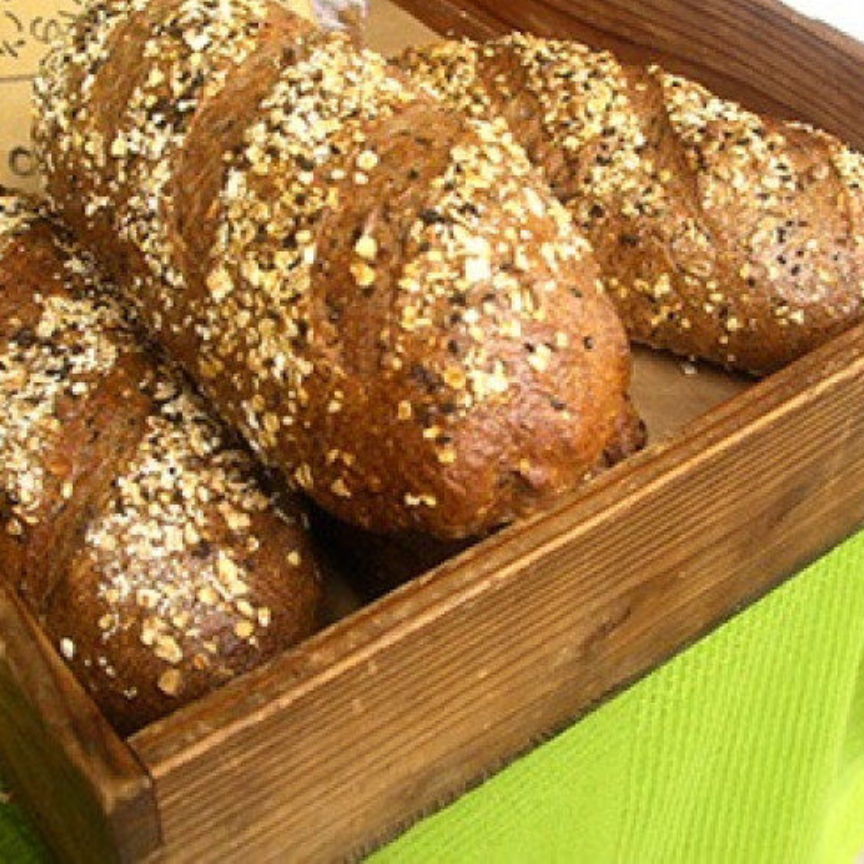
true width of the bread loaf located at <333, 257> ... 105 mm
